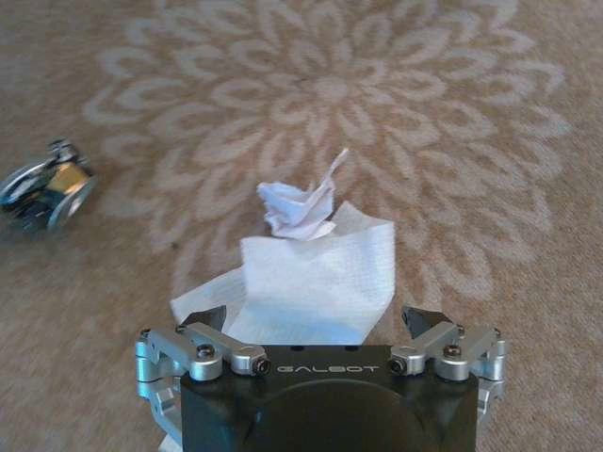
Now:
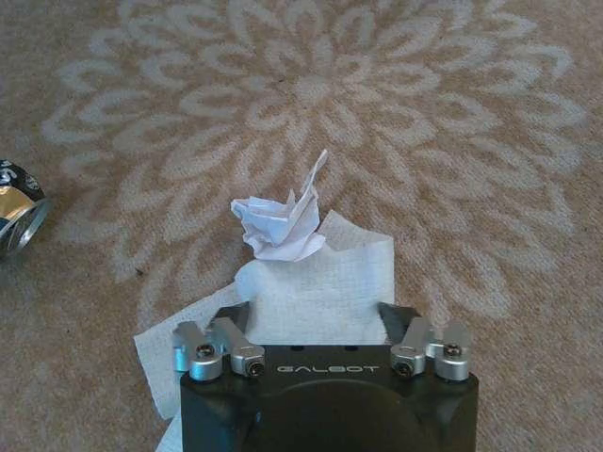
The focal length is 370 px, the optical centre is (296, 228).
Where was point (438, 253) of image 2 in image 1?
[435, 242]
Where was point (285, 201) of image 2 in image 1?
[304, 189]
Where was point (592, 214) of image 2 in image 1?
[567, 216]
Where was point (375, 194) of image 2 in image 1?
[383, 187]
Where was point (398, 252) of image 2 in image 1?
[400, 240]
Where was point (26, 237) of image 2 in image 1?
[73, 210]
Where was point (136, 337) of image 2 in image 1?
[171, 301]
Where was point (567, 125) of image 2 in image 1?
[554, 137]
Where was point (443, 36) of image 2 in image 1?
[451, 47]
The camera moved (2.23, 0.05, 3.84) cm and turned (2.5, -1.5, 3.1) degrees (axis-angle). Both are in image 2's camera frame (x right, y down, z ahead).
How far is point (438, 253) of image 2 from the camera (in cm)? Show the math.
In image 1: (435, 242)
Lens distortion: small
Corrected for the turn = (435, 242) rotated by (-2.5, 1.5, -3.1) degrees = (447, 251)
Shift in x = 447 - 438 = 9 px, too small to triangulate
Depth by eye: about 26.3 cm
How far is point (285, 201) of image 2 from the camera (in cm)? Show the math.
In image 1: (304, 189)
Lens distortion: small
Corrected for the turn = (304, 189) rotated by (-2.5, 1.5, -3.1) degrees = (312, 205)
Shift in x = 312 - 285 = 27 px
Pixels from centre = 312 - 296 = 16 px
Depth = (focal length * move right - pixels from centre * move ahead) / shift = (370 * 2.23 - 16 * 3.84) / 27 = (825.1 - 61.44) / 27 = 763.66 / 27 = 28.3 cm
